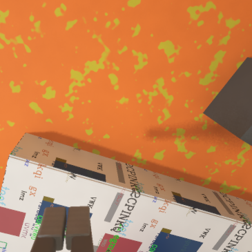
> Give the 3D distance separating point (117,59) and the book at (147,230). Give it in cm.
approx. 11.5 cm
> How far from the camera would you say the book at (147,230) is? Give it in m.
approx. 0.152 m
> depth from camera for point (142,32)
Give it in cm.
approx. 13.7 cm
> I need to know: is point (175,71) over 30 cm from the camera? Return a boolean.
false
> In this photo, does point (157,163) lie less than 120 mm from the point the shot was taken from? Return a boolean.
false
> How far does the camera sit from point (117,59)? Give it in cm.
approx. 14.1 cm
